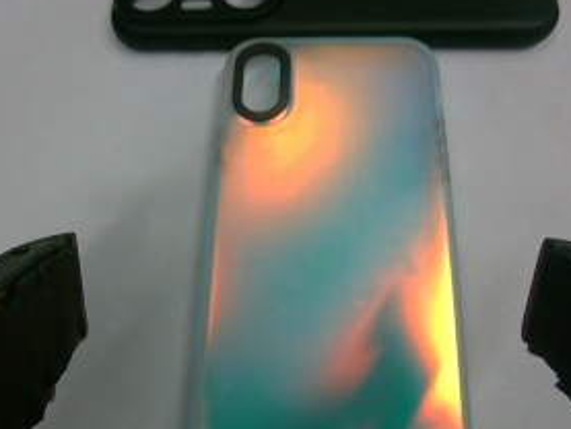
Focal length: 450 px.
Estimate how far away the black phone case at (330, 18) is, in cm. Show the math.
True span ≈ 16.2 cm
Endpoints: (112, 18), (557, 18)
Span in pixels = 557 - 112 = 445 px
Distance = focal length * true span / span in pixels = 450 * 16.2 / 445 = 16.4 cm
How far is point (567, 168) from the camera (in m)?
0.150
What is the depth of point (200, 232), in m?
0.148
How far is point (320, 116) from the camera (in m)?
0.151
